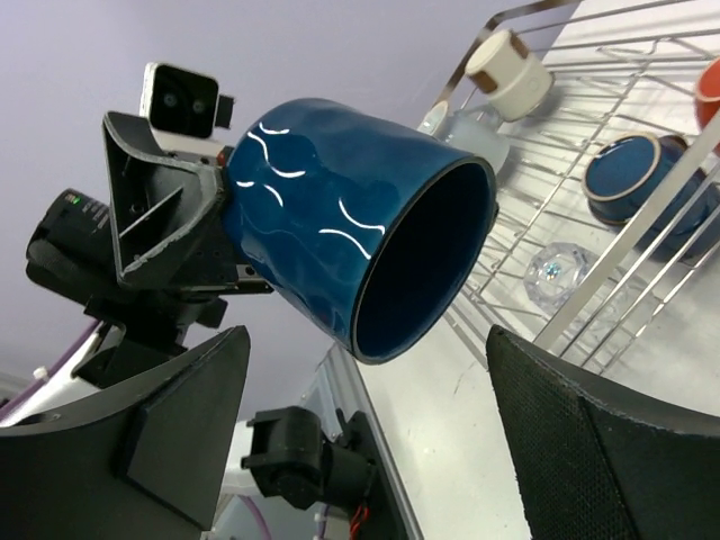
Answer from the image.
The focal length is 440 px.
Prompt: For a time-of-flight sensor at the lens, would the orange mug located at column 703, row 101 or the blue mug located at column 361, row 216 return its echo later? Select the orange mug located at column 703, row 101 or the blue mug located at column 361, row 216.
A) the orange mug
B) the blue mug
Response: A) the orange mug

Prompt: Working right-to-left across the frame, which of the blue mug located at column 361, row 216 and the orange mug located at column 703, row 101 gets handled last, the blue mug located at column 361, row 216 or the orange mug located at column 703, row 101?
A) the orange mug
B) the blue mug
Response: B) the blue mug

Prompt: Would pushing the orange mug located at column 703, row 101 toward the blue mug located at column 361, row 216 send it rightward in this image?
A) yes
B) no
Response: B) no

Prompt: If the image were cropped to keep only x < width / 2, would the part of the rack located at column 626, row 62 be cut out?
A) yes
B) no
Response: A) yes

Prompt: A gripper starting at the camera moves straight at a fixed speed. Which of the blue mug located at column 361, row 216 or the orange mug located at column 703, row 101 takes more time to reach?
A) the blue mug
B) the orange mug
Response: B) the orange mug

